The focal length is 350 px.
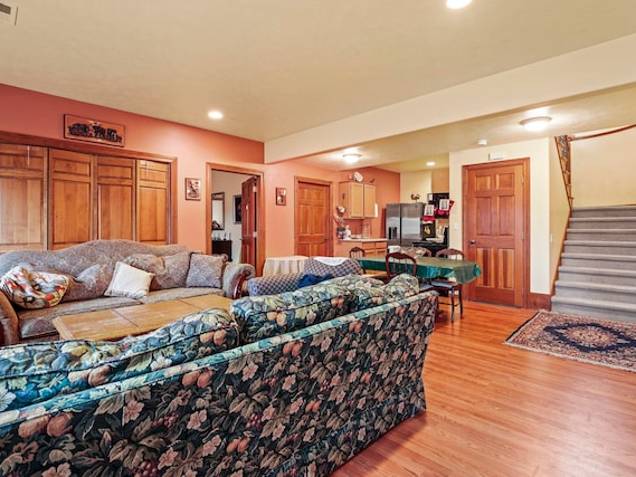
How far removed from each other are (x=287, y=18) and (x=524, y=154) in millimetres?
4221

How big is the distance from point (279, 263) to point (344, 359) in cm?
391

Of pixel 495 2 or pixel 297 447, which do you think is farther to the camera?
pixel 495 2

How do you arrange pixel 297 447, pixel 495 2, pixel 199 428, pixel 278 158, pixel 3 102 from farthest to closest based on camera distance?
pixel 278 158 → pixel 3 102 → pixel 495 2 → pixel 297 447 → pixel 199 428

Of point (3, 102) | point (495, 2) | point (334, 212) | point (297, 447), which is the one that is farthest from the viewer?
point (334, 212)

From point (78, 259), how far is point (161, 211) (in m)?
1.21

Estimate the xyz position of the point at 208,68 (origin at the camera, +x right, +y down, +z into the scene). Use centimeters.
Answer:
(-96, -148, 307)

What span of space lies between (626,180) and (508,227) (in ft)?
10.8

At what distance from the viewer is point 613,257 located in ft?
16.3

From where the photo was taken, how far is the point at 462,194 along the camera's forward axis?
224 inches

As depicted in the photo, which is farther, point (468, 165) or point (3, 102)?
point (468, 165)

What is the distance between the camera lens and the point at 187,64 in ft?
9.81

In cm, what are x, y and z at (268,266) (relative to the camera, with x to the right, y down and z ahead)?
(-78, 44, 558)

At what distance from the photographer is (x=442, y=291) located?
469 cm

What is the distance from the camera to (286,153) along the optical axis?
17.1ft

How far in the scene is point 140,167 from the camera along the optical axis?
4.36 meters

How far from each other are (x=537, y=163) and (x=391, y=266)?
8.70 feet

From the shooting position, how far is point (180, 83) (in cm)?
337

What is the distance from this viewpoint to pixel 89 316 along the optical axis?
2.54m

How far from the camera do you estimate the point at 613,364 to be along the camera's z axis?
300 centimetres

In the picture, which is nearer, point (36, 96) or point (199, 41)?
point (199, 41)

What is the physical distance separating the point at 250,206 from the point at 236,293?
2.21m

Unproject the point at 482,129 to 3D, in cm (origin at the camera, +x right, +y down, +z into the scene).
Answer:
(200, -133, 431)
